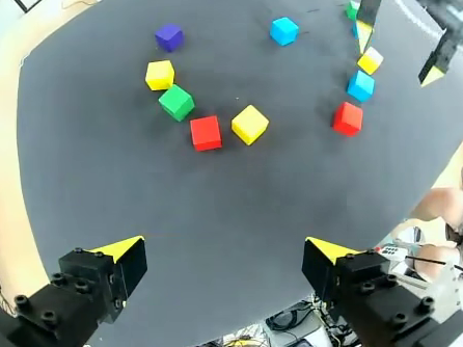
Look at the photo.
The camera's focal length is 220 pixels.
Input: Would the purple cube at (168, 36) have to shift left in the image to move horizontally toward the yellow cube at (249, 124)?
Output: no
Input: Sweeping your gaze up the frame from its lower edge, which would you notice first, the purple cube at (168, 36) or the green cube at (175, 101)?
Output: the green cube
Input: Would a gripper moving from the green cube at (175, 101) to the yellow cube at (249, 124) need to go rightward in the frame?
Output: yes
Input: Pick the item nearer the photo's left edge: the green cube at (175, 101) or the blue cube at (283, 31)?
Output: the green cube
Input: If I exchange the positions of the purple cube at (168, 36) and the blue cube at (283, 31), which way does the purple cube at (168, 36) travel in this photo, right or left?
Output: right
